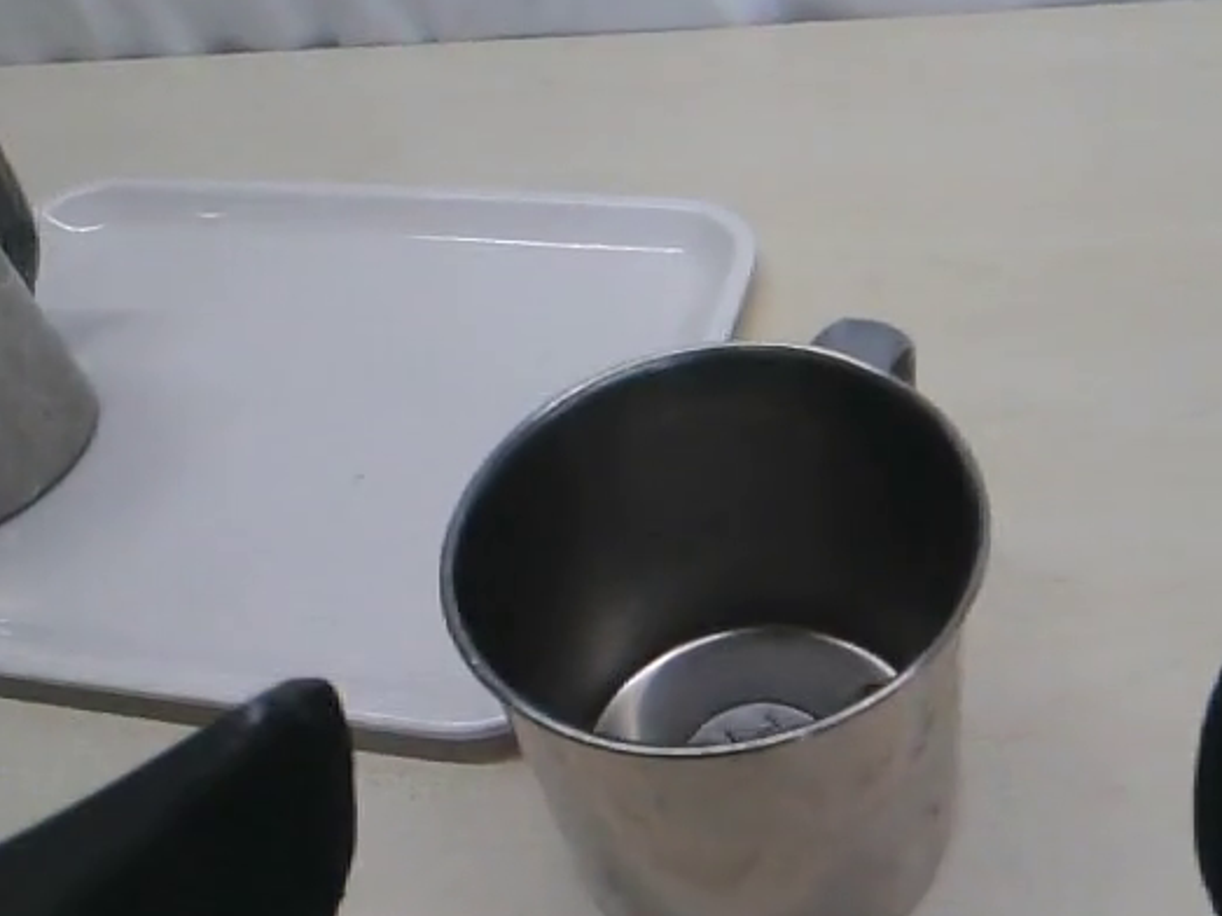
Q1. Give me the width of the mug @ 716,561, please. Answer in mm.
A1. 74 mm wide.

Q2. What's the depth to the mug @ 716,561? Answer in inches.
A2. It's 9.1 in away.

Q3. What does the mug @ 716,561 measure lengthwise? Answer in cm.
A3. around 10.7 cm

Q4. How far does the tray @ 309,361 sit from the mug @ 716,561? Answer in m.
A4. 0.178 m or so.

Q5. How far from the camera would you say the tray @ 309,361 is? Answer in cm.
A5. 34.7 cm from the camera.

